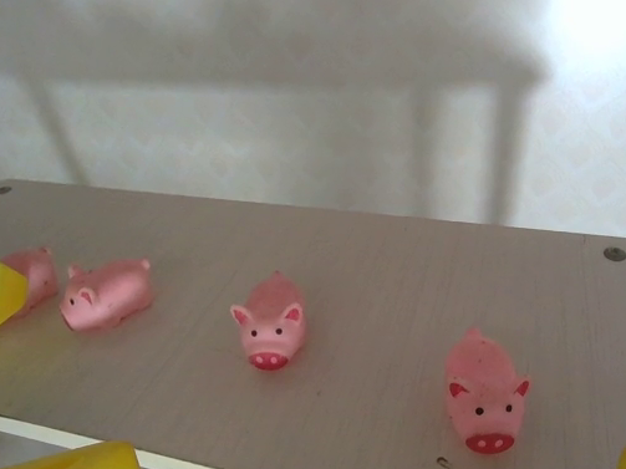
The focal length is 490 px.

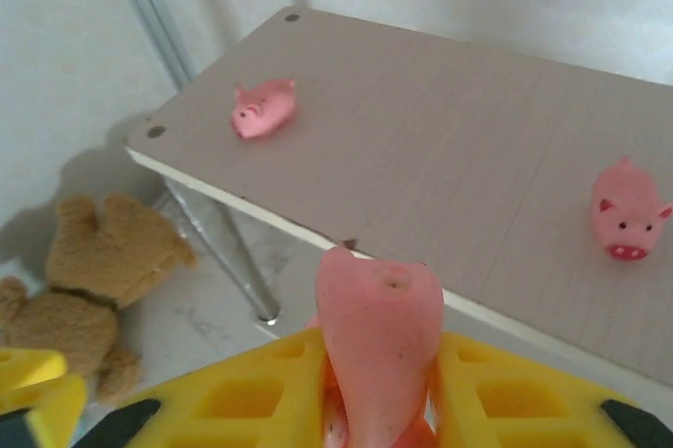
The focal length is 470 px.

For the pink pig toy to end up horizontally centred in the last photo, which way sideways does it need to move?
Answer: Left
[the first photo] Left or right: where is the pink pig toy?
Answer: Right
